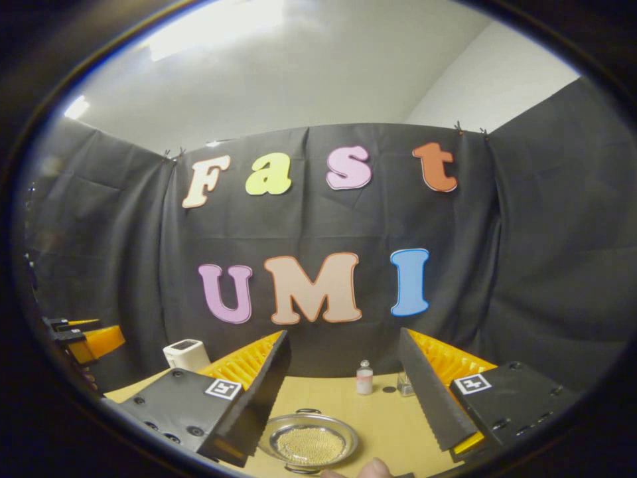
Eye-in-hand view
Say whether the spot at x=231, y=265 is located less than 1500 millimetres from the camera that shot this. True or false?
True.
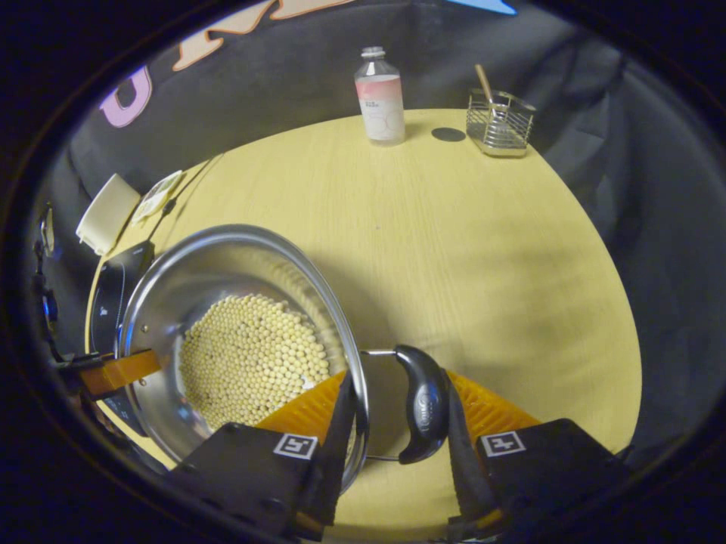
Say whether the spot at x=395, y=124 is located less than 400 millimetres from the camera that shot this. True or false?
True.
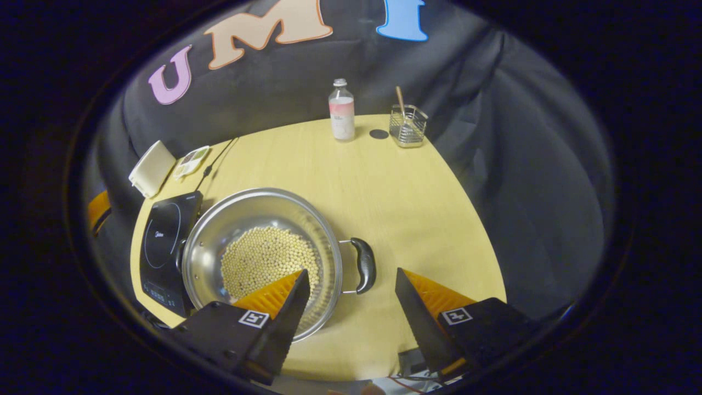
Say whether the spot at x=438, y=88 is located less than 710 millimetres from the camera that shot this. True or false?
True.
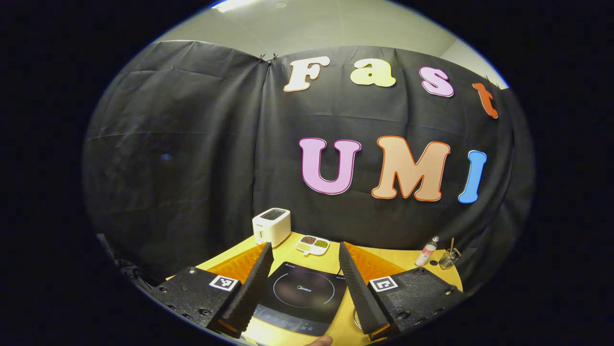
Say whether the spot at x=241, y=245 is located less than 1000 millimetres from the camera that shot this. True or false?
True.
